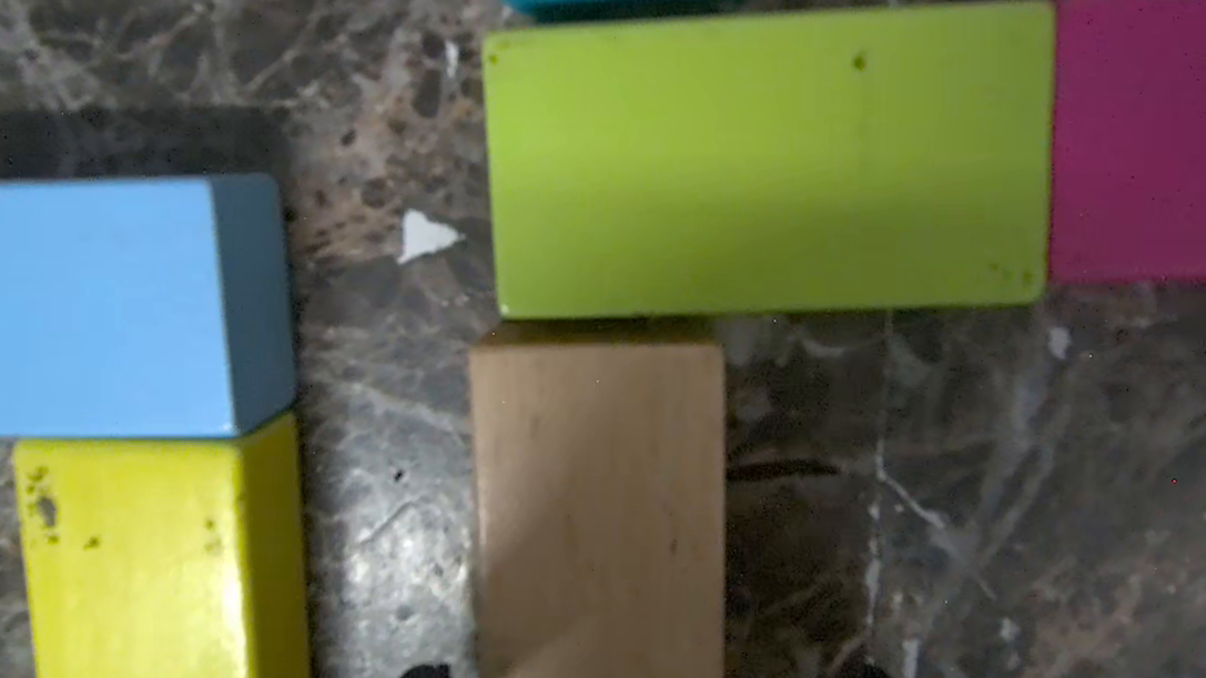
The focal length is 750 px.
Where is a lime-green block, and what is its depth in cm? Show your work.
Pixel: (798, 161)
Opposite edges: (492, 178), (1049, 150)
Apparent size = sqrt((1049 - 492)^2 + (178 - 150)^2) = 558 px
Actual size: about 6.0 cm
Distance from the camera = focal length * actual size / apparent size = 750 * 6.0 / 558 = 8.1 cm
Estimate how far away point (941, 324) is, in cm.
9.7
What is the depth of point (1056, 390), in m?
0.097
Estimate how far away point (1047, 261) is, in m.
0.081
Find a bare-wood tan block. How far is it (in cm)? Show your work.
Pixel: (591, 406)
Opposite edges: (477, 621), (722, 621)
Apparent size = 722 - 477 = 245 px
Actual size: about 3.0 cm
Distance from the camera = focal length * actual size / apparent size = 750 * 3.0 / 245 = 9.2 cm
